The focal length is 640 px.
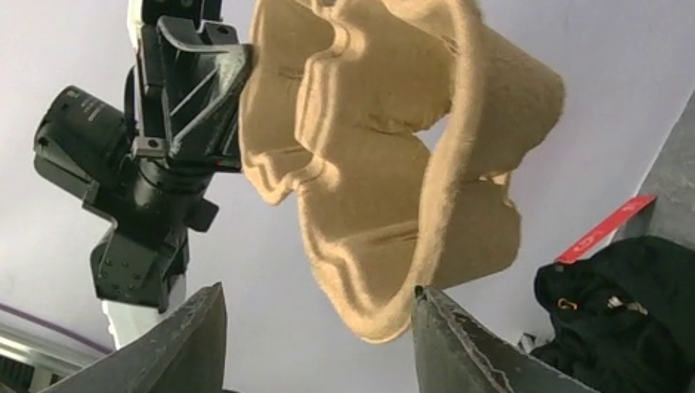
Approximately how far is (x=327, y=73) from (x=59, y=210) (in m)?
0.784

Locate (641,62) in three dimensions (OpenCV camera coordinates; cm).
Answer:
(36.4, -16.5, 81.2)

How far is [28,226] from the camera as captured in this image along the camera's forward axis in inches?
35.20

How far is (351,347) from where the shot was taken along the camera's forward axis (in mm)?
936

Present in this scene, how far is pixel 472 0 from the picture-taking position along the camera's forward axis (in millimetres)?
148

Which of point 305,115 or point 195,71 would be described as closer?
point 305,115

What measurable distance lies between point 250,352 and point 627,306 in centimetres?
53.9

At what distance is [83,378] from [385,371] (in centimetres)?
89.9

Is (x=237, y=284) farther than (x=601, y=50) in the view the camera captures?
Yes

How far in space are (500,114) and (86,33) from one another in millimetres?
783

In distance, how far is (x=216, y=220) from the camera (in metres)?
0.879

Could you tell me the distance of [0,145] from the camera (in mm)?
860

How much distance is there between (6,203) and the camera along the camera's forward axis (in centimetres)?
88.5

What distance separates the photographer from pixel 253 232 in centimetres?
88.5

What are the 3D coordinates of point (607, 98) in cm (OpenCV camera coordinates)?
(32.8, -12.4, 82.6)

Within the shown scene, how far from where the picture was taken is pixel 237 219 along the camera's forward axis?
2.883 ft

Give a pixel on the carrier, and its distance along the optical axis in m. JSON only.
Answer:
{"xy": [397, 135], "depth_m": 0.225}

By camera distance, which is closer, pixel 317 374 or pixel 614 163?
pixel 614 163
